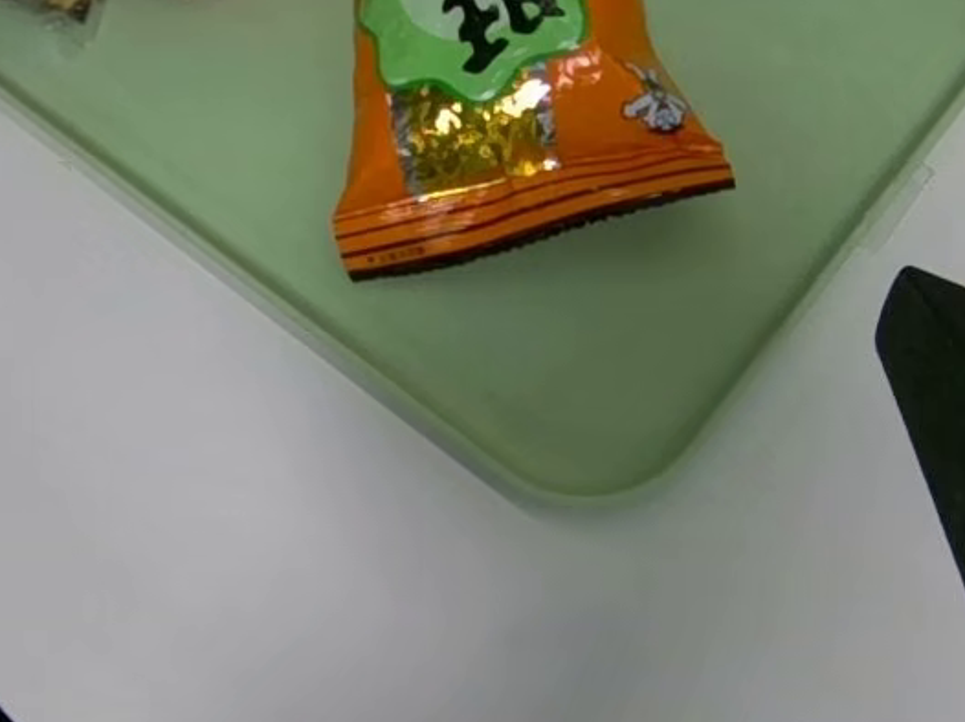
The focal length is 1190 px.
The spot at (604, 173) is 3cm above the table.
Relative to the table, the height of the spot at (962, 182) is 0cm.
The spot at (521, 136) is 3cm above the table.
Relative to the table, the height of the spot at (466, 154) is 3cm.
